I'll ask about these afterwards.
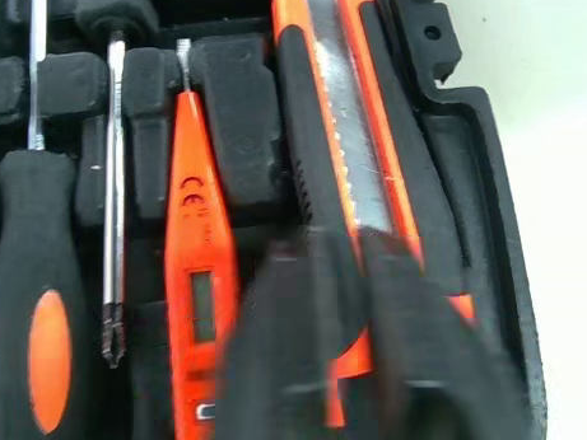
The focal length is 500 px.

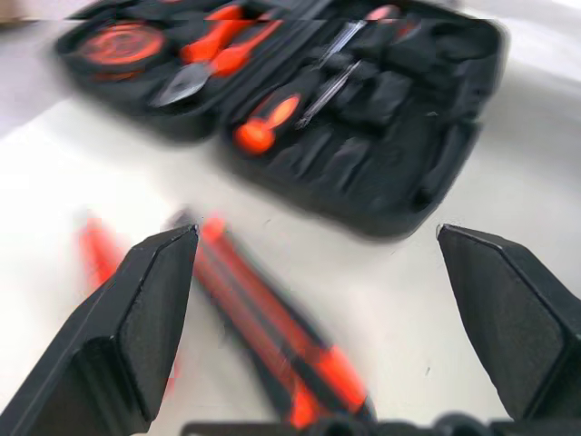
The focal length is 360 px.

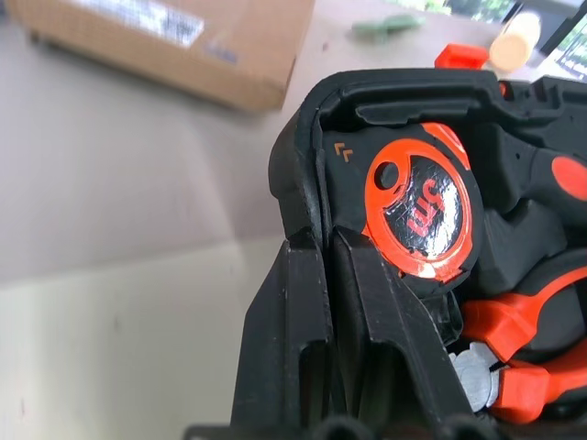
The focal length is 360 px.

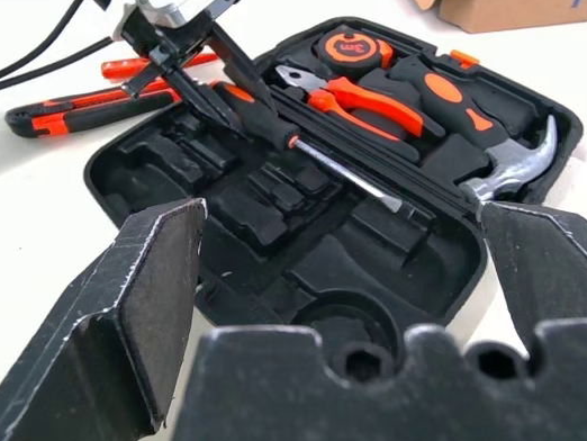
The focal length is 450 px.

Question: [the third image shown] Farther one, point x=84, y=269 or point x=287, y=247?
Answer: point x=84, y=269

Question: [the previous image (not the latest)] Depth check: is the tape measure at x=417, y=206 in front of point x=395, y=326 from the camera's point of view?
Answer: No.

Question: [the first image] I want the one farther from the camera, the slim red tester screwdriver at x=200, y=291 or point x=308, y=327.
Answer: slim red tester screwdriver at x=200, y=291

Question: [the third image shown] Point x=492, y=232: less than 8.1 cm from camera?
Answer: No.

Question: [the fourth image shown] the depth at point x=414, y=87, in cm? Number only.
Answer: 34.5

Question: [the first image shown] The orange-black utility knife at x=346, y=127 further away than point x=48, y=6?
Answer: No.

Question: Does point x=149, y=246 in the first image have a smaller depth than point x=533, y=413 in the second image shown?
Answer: No.

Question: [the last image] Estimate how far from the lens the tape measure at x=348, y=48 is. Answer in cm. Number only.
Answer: 37.9

